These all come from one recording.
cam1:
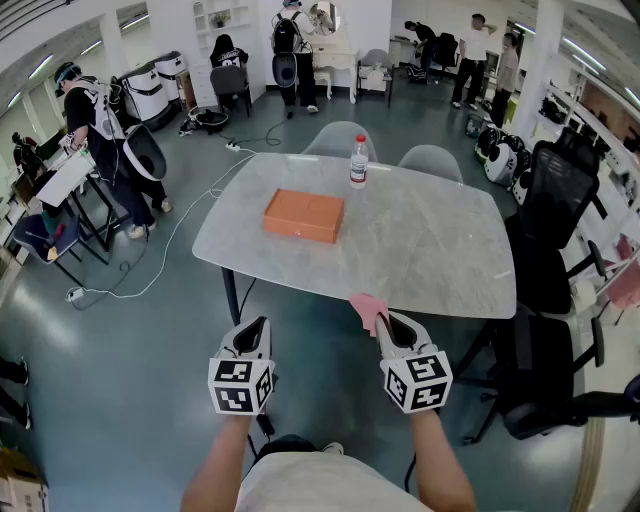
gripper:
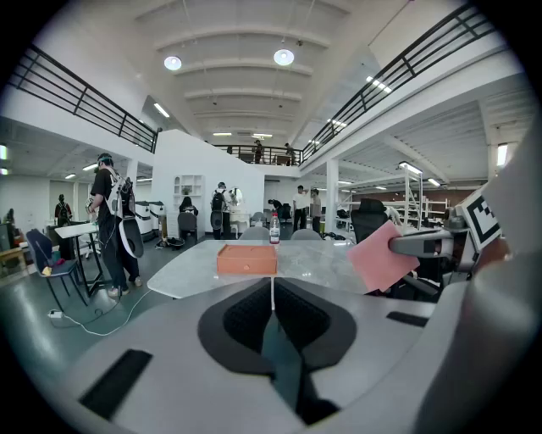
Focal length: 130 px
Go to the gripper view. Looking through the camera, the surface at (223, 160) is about 3.6 m away.
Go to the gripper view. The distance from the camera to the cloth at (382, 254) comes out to 0.2 m.
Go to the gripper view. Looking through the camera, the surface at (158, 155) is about 3.2 m away.
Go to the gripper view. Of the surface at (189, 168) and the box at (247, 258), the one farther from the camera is the surface at (189, 168).
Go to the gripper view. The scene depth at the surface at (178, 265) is 0.5 m.
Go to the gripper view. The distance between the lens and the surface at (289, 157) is 5.4 m.
